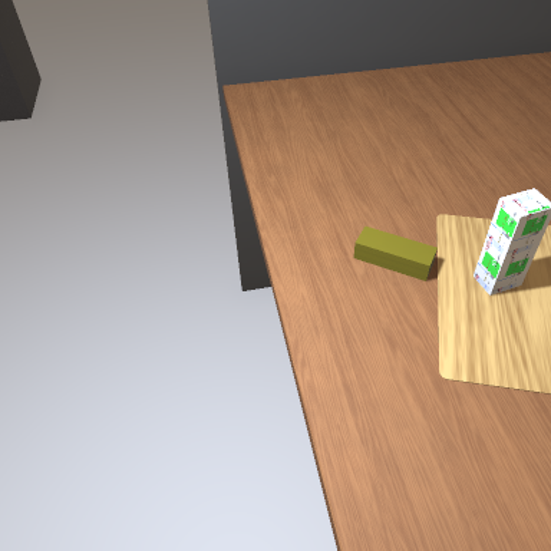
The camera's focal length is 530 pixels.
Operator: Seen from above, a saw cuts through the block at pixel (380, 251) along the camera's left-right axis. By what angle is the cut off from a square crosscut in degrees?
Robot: Roughly 61°
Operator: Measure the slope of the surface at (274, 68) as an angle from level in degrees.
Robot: Roughly 90°
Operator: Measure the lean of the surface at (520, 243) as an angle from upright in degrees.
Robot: Roughly 0°
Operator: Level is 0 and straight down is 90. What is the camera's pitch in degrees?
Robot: Roughly 46°
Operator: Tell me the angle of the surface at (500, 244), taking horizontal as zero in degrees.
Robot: Roughly 90°
